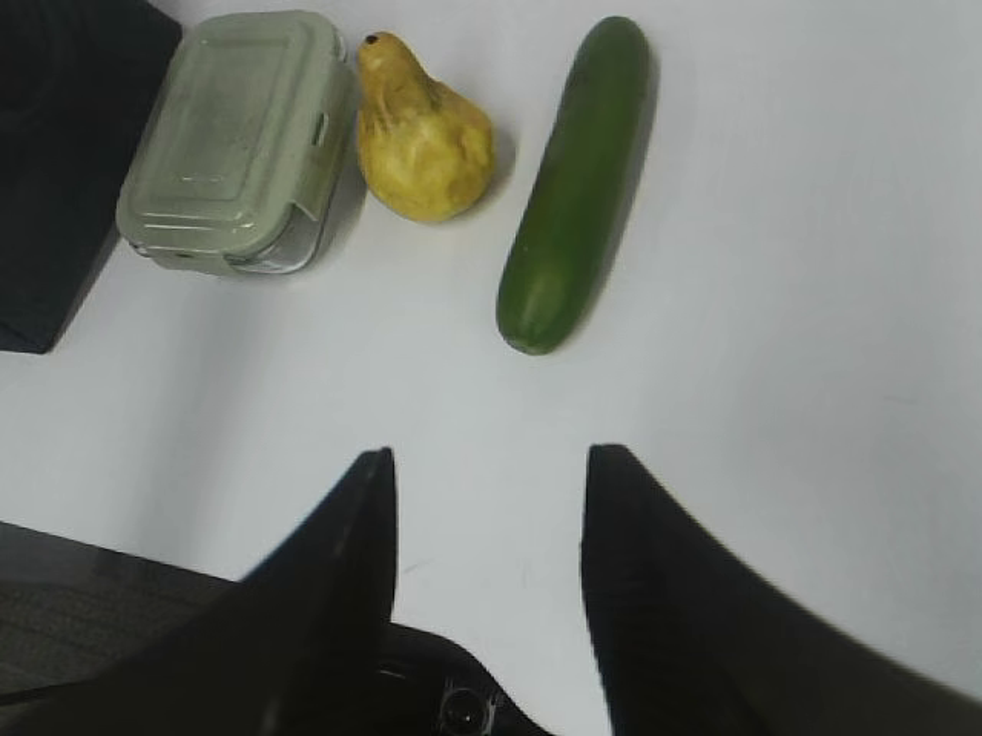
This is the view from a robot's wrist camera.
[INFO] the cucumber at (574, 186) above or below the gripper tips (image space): above
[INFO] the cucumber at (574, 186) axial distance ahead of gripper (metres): 0.236
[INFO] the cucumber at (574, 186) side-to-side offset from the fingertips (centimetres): right by 4.4
